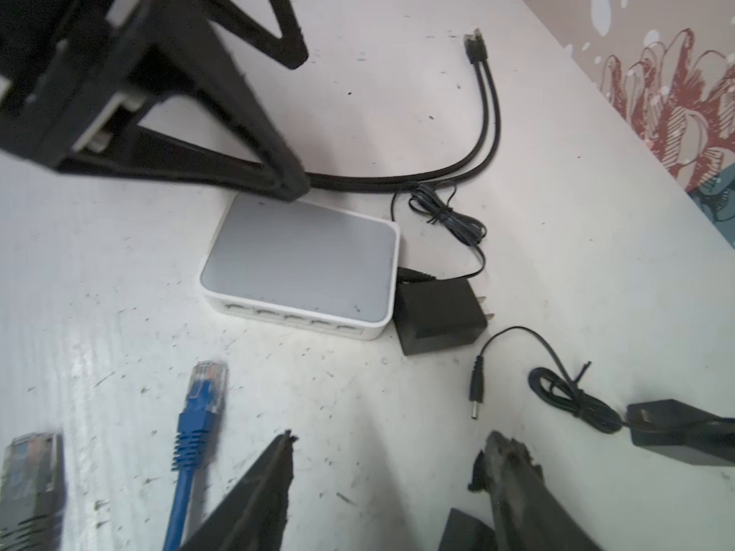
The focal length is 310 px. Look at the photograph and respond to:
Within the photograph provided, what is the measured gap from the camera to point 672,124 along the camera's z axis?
1.283 feet

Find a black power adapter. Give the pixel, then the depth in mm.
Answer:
(439, 311), 180 mm

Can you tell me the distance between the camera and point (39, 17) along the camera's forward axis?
0.292 feet

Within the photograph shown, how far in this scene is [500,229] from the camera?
25.9cm

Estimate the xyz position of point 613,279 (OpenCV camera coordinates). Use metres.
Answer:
(0.223, 0.004, 0.264)

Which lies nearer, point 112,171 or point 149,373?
point 112,171

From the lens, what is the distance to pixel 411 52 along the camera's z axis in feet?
1.127

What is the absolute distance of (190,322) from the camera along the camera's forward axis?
0.176 meters

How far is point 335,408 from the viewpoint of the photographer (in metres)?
0.172

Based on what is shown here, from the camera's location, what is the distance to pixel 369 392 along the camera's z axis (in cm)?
18.0

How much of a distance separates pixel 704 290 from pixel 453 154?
28.8 centimetres

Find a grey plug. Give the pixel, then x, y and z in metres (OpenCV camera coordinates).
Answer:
(30, 458), at (-0.134, 0.068, 0.135)

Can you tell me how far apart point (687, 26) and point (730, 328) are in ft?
1.190

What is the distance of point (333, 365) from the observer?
18.2 centimetres

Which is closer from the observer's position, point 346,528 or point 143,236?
point 346,528

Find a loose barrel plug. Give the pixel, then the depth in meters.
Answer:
[476, 391], 0.186 meters

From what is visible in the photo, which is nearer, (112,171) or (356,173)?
(112,171)

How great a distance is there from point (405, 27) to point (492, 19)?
0.561 feet

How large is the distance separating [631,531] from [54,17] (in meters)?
0.335

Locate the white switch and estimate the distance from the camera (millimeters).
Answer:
[303,258], 180 millimeters

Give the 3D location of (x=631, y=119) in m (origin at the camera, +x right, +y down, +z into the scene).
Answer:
(0.396, -0.218, 0.429)
